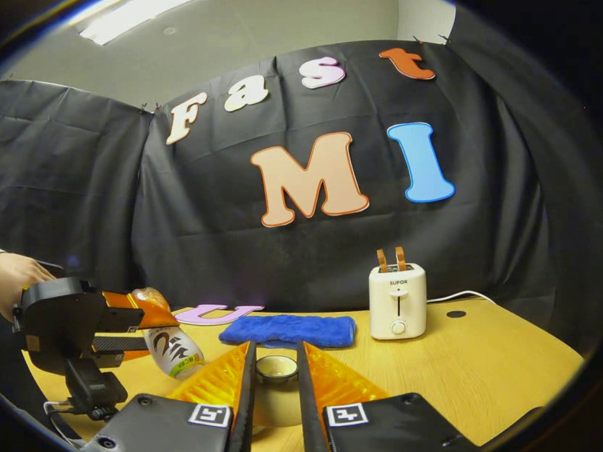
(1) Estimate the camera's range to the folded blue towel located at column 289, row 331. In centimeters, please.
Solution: That's 46.9 cm.
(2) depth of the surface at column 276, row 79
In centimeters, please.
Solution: 94.3 cm or so.
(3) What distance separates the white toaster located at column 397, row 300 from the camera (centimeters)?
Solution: About 41.2 cm.
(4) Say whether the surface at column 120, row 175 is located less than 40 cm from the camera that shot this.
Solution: No.
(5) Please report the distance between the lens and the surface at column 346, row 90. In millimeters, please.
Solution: The surface at column 346, row 90 sits about 809 mm away.
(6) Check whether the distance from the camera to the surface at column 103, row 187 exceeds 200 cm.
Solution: No.
